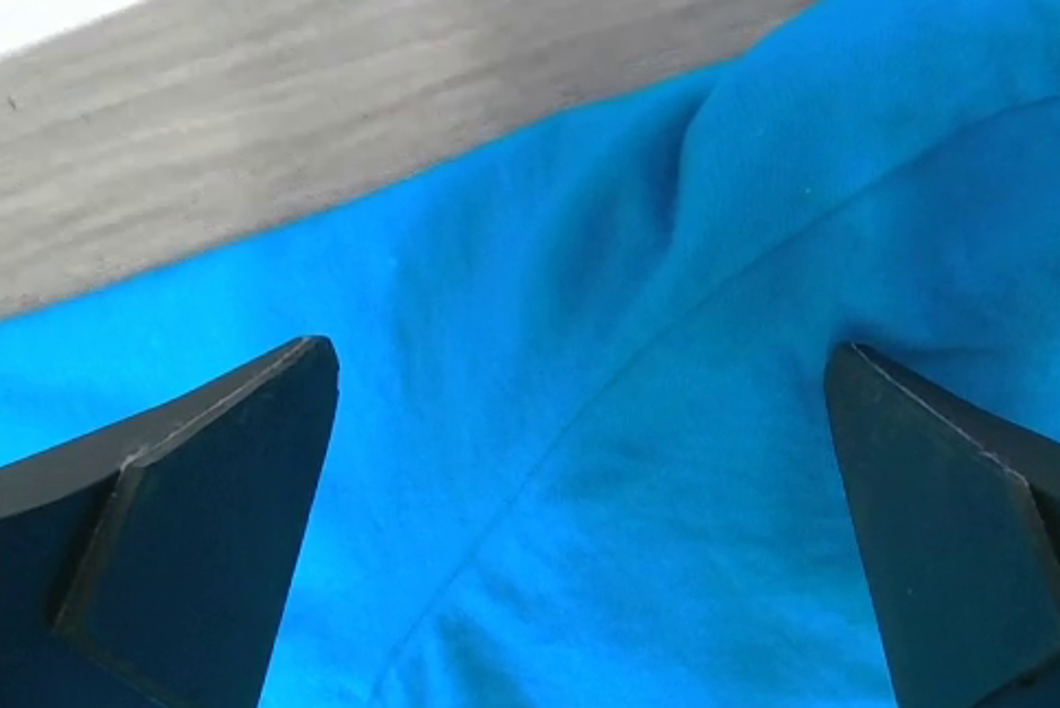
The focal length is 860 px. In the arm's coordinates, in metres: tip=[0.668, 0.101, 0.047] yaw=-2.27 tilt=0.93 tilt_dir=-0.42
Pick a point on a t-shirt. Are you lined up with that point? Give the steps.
T-shirt: pixel (614, 459)
Spot straight below the gripper: (592, 356)
Error right in the picture ≈ 0.002 m
Error up in the picture ≈ -0.019 m
Picture right, in the arm's axes = (cos(yaw), sin(yaw)) = (cos(-2.27), sin(-2.27)) = (-0.644, -0.765)
Picture up, in the arm's axes = (-sin(yaw), cos(yaw)) = (0.765, -0.644)
Move = error right * picture right + error up * picture up = 0.002 * (-0.644, -0.765) + (-0.019) * (0.765, -0.644) = (-0.016, 0.011) m
Target = tip + move = (0.668, 0.101) + (-0.016, 0.011) = (0.652, 0.112) m
Distance to move = sqrt((-0.016)^2 + 0.011^2) = 0.019 m
Lined up (within 0.02 m)? 0.019 < 0.02, so yes
